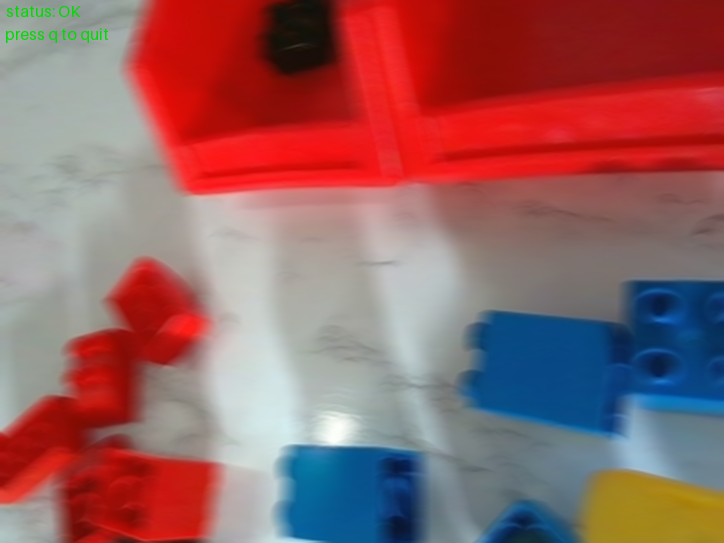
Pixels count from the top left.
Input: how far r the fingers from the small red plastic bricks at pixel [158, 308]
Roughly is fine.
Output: approximately 21 centimetres
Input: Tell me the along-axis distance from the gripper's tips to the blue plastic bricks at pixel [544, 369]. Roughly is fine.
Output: approximately 8 centimetres
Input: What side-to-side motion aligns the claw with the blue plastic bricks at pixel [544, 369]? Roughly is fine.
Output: 8 centimetres to the right
